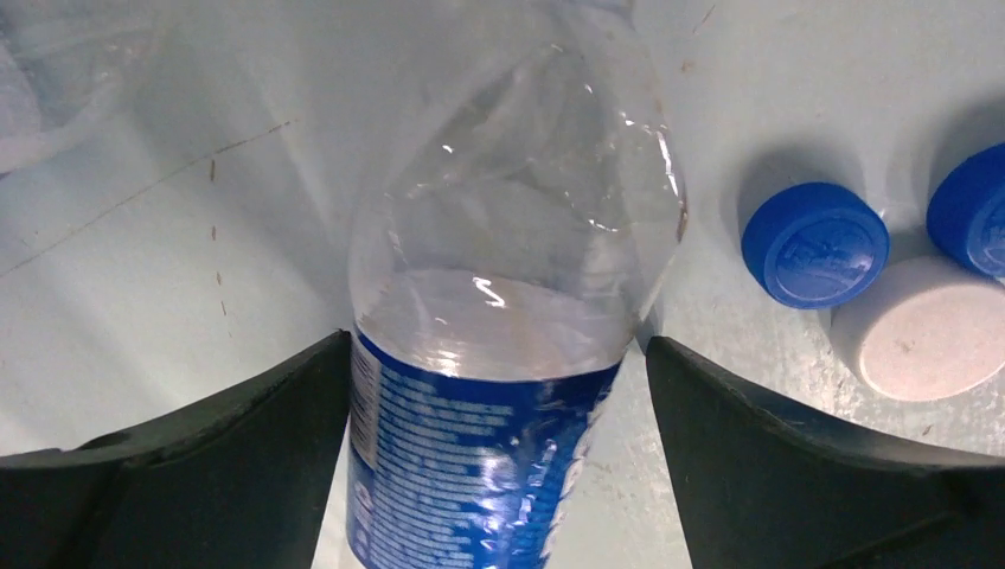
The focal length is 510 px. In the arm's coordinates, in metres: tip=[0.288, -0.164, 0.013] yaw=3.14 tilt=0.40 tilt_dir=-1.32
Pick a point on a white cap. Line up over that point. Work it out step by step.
White cap: at (919, 331)
Going straight down, the gripper lands at: (497, 346)
Gap right in the picture ≈ 0.109 m
Gap up in the picture ≈ 0.015 m
Picture right, in the arm's axes = (cos(yaw), sin(yaw)) = (cos(3.14), sin(3.14)) = (-1.000, 0.002)
Picture up, in the arm's axes = (-sin(yaw), cos(yaw)) = (-0.002, -1.000)
Move = gap right · picture right + gap up · picture up = 0.109 · (-1.000, 0.002) + 0.015 · (-0.002, -1.000) = (-0.109, -0.015) m
Target = tip + move = (0.288, -0.164) + (-0.109, -0.015) = (0.179, -0.179) m
Distance to move = √((-0.109)² + (-0.015)²) = 0.110 m
Lined up before the move (within 0.02 m)? 0.110 ≥ 0.02, so no
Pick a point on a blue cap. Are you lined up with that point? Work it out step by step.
Blue cap: at (814, 243)
Going straight down, the gripper lands at: (497, 346)
Gap right in the picture ≈ 0.077 m
Gap up in the picture ≈ 0.038 m
Picture right, in the arm's axes = (cos(yaw), sin(yaw)) = (cos(3.14), sin(3.14)) = (-1.000, 0.002)
Picture up, in the arm's axes = (-sin(yaw), cos(yaw)) = (-0.002, -1.000)
Move = gap right · picture right + gap up · picture up = 0.077 · (-1.000, 0.002) + 0.038 · (-0.002, -1.000) = (-0.077, -0.038) m
Target = tip + move = (0.288, -0.164) + (-0.077, -0.038) = (0.211, -0.202) m
Distance to move = √((-0.077)² + (-0.038)²) = 0.086 m
Lined up (within 0.02 m)? 0.086 ≥ 0.02, so no
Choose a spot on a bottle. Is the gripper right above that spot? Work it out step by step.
Bottle: at (522, 213)
Going straight down, the gripper lands at: (497, 346)
Gap right in the picture ≈ 0.007 m
Gap up in the picture ≈ 0.043 m
Picture right, in the arm's axes = (cos(yaw), sin(yaw)) = (cos(3.14), sin(3.14)) = (-1.000, 0.002)
Picture up, in the arm's axes = (-sin(yaw), cos(yaw)) = (-0.002, -1.000)
Move = gap right · picture right + gap up · picture up = 0.007 · (-1.000, 0.002) + 0.043 · (-0.002, -1.000) = (-0.007, -0.043) m
Target = tip + move = (0.288, -0.164) + (-0.007, -0.043) = (0.281, -0.207) m
Distance to move = √((-0.007)² + (-0.043)²) = 0.044 m
Lined up (within 0.02 m)? 0.044 ≥ 0.02, so no
